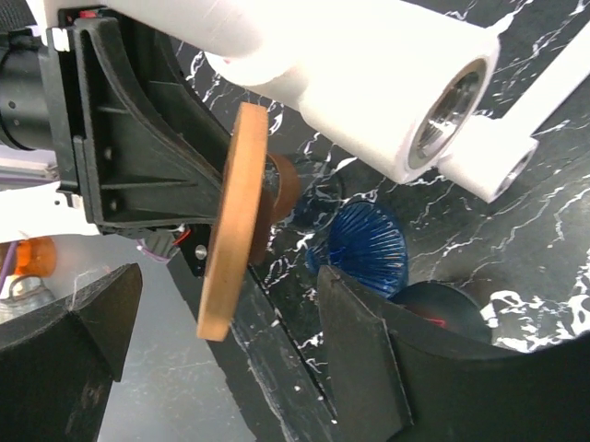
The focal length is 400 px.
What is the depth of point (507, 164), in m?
0.20
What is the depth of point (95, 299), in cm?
10.4
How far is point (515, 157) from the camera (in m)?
0.20
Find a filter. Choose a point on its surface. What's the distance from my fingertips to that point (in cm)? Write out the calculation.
Where the fingertips would meet: pixel (225, 272), depth ~ 14.9 cm
Filter: pixel (364, 248), depth ~ 40.6 cm
Ahead = object depth - fingertip depth = 40.6 - 14.9 = 25.7 cm
Right of the fingertips ~ 12.7 cm
Down from the fingertips ~ 0.6 cm
Total distance = sqrt(ahead**2 + right**2 + down**2) = sqrt(25.7**2 + 12.7**2 + 0.6**2) = 28.7 cm
